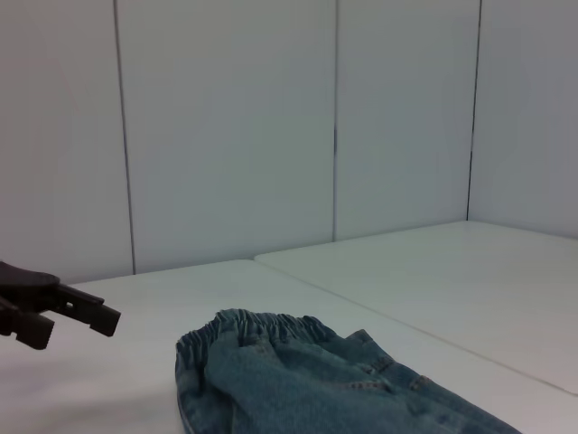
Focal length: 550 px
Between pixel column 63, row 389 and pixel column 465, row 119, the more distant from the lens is pixel column 465, row 119.
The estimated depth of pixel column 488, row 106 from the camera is 1.144 m.
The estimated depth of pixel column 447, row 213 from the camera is 1.195 m.
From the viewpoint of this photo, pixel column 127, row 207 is 0.824 m away.
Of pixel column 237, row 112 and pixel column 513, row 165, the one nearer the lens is pixel column 237, row 112.
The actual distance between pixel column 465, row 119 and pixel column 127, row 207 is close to 0.723 m.
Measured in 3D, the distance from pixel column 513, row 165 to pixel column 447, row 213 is 0.166 m.
